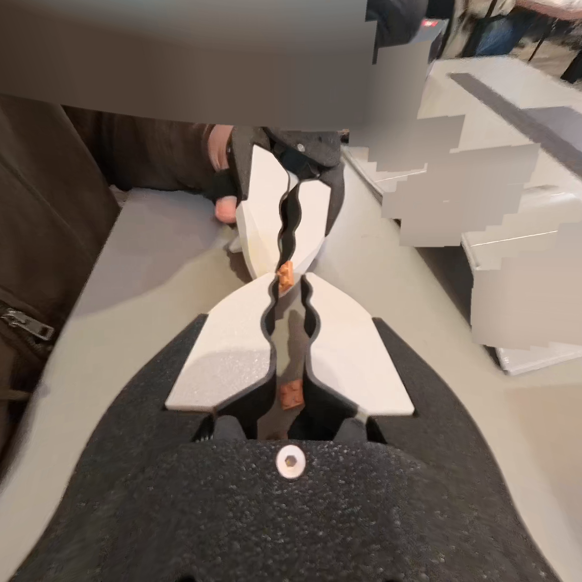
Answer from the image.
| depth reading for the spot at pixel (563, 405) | 6.6 inches. |
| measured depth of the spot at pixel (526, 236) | 7.7 inches. |
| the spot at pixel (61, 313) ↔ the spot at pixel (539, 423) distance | 14.5 inches. |
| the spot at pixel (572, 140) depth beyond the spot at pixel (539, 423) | 7.7 inches. |
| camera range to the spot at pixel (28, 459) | 6.0 inches. |
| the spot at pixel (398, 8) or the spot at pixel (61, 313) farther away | The spot at pixel (61, 313). |
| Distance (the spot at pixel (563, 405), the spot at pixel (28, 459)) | 13.8 inches. |
